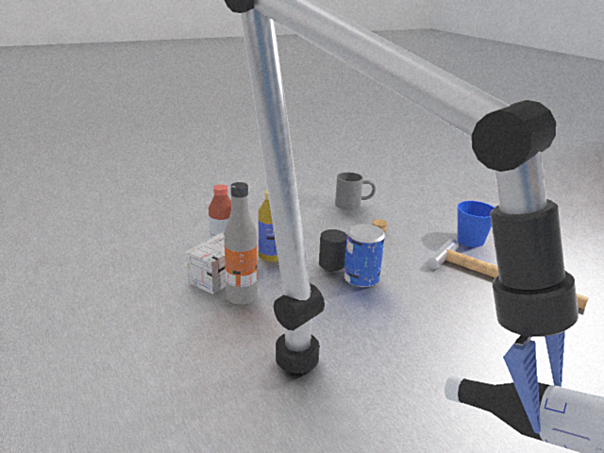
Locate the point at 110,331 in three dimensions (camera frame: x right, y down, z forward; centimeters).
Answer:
(-33.1, 18.2, 90.1)

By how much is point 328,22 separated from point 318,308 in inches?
16.37

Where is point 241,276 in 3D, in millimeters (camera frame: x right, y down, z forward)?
(-112, 93, 955)

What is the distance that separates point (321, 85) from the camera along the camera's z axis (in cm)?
266.6

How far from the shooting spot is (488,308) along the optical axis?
999mm

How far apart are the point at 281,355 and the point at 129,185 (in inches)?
33.35

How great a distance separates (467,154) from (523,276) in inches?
54.39

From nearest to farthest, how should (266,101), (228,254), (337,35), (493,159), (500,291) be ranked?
1. (493,159)
2. (500,291)
3. (337,35)
4. (266,101)
5. (228,254)

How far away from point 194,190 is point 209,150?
0.33m

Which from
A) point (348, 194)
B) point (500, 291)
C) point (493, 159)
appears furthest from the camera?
point (348, 194)

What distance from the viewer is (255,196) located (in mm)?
1420

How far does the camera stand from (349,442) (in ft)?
2.34

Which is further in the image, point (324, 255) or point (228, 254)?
point (324, 255)

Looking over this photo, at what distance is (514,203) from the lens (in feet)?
1.57

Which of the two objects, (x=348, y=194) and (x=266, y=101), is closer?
(x=266, y=101)

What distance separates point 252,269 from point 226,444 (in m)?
0.33

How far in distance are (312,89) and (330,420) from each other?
6.805 ft

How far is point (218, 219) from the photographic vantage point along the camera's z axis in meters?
1.09

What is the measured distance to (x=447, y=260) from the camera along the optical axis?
44.87 inches

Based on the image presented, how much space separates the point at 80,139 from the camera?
70.73 inches

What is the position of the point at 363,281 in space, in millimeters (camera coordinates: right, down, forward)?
(123, 110, 1036)

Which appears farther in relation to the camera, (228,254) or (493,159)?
(228,254)

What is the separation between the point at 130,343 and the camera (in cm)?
87.5
